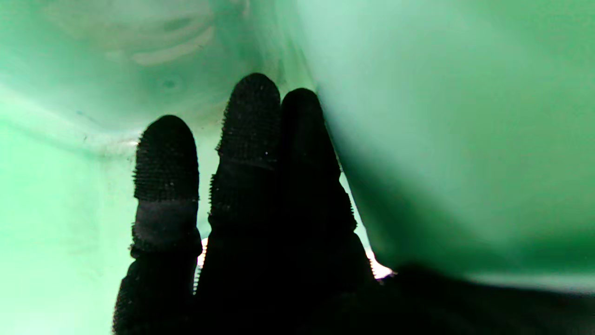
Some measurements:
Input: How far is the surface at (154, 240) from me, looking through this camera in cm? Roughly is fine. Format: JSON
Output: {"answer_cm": 9}
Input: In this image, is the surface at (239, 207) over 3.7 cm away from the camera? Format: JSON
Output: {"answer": true}
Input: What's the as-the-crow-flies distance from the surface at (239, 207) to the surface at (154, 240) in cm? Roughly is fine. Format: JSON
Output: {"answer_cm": 3}
